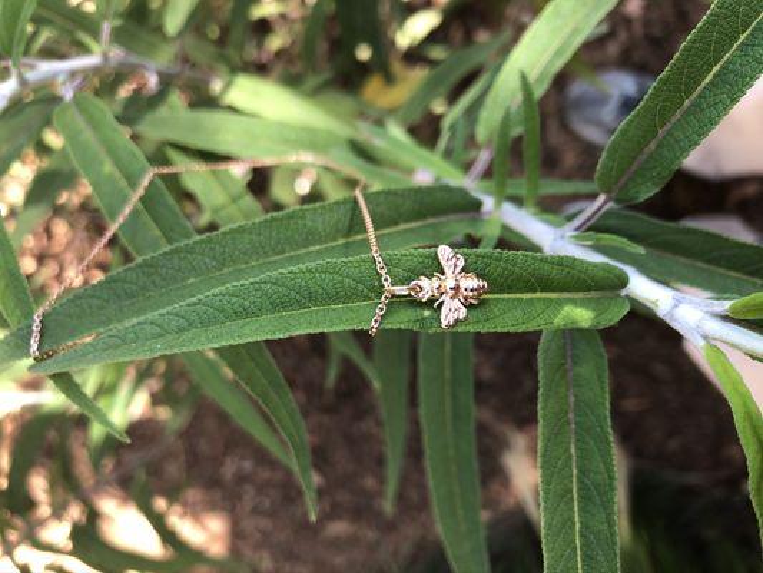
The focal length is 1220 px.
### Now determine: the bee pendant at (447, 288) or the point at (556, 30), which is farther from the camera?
The point at (556, 30)

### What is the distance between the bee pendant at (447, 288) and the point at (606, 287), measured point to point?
3.3 cm

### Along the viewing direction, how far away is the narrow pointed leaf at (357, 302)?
19.1 cm

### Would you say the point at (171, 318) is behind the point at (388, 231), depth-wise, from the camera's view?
No

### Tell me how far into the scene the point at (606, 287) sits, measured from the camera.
20.7 cm

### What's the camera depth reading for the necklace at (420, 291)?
19.3 cm

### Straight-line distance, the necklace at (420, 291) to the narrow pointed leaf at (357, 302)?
1.0 cm

